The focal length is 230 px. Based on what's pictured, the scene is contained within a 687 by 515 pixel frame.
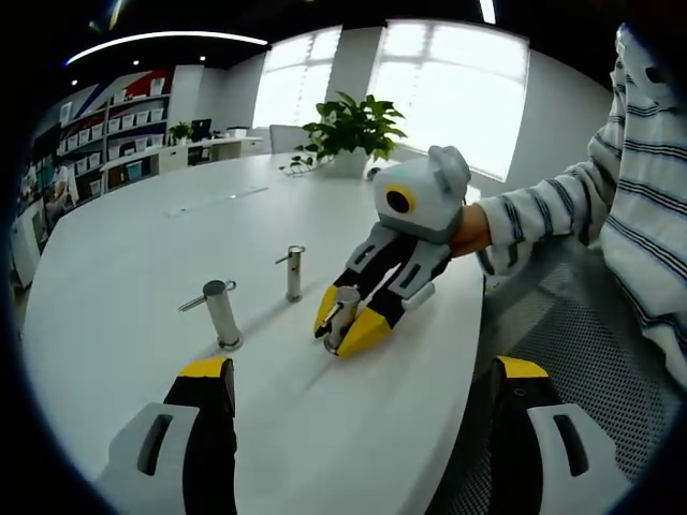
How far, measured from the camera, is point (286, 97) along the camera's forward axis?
283.4 cm

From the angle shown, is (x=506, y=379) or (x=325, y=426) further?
(x=325, y=426)

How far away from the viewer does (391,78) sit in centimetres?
201.1

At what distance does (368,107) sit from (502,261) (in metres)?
0.862

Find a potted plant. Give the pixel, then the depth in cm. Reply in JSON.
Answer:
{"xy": [350, 128], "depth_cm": 77.0}

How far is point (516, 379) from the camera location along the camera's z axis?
0.072m

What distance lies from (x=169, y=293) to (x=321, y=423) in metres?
0.226

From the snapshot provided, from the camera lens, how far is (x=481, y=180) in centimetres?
200.2

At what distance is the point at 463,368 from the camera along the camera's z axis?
200 millimetres

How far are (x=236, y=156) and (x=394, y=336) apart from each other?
3.386 meters

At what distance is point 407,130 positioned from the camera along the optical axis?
7.292 ft

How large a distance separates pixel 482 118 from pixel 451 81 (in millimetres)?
549

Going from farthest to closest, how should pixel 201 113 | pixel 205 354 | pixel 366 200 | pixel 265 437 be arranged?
pixel 201 113
pixel 366 200
pixel 205 354
pixel 265 437

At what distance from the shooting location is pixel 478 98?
166.6 cm

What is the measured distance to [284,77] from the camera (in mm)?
2687

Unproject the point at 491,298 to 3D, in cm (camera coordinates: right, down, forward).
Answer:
(20.7, 5.7, 30.7)

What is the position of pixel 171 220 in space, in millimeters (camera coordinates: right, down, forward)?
(-386, -86, 343)
